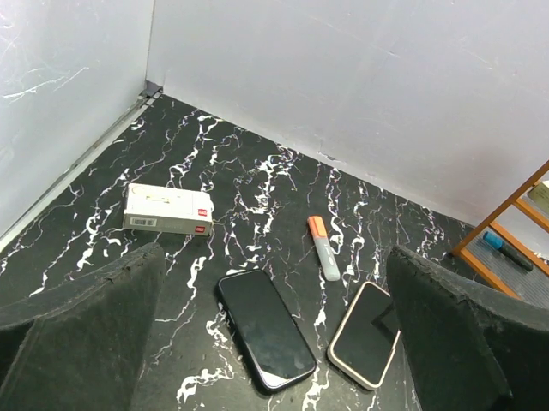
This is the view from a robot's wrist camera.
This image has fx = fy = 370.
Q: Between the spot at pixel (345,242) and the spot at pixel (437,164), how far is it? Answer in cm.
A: Straight line: 28.5 centimetres.
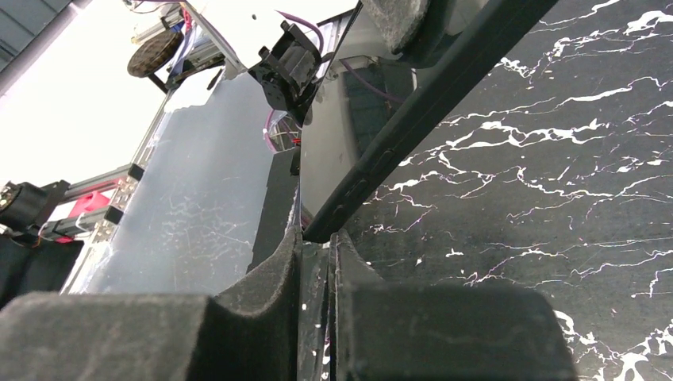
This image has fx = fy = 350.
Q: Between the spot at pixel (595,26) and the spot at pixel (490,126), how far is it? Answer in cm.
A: Straight line: 17.1 centimetres.
